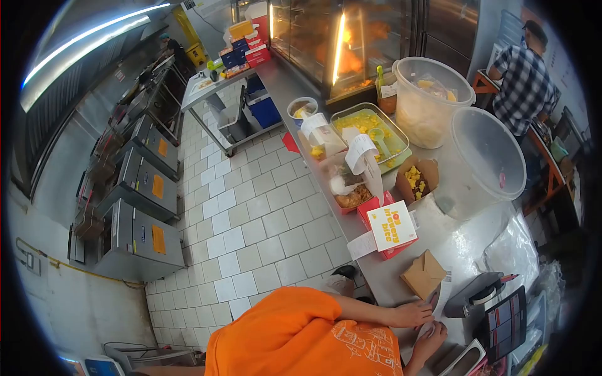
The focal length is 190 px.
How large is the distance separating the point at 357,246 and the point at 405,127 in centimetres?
45.4

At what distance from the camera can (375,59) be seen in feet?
2.037

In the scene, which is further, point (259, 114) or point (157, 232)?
point (259, 114)

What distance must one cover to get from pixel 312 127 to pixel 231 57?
3.639ft

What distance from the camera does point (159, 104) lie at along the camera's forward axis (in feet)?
8.190

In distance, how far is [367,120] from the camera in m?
0.722

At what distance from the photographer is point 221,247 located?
147.0 cm

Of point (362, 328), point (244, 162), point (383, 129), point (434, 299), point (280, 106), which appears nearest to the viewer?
point (362, 328)

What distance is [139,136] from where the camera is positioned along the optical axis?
121.0cm

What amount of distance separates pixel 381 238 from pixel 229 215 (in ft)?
4.709

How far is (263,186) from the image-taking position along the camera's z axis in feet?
5.367

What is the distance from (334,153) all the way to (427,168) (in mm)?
310

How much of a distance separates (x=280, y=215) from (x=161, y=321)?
1656 mm

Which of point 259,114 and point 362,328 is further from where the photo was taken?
point 259,114

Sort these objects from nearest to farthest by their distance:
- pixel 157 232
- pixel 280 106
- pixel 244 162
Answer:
pixel 280 106 < pixel 157 232 < pixel 244 162

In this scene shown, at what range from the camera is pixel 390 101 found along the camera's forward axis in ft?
2.217

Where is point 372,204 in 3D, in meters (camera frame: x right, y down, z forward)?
(0.199, 0.047, 0.525)

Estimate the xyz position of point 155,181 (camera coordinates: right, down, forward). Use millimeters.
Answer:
(-1324, -59, 1366)

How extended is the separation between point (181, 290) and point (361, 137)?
182.8 cm

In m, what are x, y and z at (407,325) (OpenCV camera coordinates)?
(0.269, 0.355, 0.346)

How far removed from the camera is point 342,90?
0.646 metres

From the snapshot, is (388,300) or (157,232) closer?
(388,300)

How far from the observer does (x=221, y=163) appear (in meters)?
1.888
